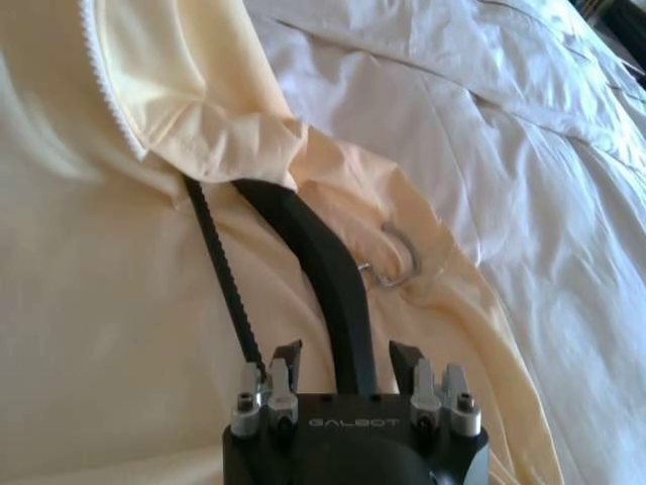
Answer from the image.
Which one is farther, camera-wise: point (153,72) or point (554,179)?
Point (554,179).
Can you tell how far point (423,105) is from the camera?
0.467m.
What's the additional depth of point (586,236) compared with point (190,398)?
0.310m.
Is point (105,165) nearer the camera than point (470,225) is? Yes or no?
Yes.
